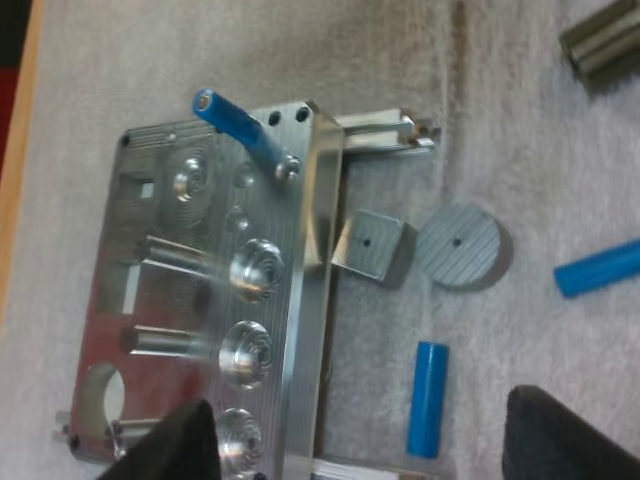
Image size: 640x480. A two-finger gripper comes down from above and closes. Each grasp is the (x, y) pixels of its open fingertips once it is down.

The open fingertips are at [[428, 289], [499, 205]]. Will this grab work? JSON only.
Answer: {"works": true}

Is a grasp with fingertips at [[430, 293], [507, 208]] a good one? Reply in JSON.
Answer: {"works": true}

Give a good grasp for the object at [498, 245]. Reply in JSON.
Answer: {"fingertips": [[434, 299], [504, 202]]}

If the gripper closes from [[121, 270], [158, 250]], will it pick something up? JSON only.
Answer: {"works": false, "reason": "misses"}

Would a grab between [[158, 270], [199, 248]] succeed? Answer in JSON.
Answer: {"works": true}

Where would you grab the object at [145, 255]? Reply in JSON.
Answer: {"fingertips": [[150, 270], [207, 244]]}

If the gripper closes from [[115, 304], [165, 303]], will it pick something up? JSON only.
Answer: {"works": false, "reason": "misses"}

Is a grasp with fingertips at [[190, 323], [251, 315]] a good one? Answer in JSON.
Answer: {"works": false, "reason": "misses"}

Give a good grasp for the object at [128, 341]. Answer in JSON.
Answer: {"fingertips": [[161, 373], [171, 312]]}

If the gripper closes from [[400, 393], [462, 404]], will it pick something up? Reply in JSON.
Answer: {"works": true}

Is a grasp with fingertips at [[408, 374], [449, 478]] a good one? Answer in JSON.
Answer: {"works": false, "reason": "slips"}

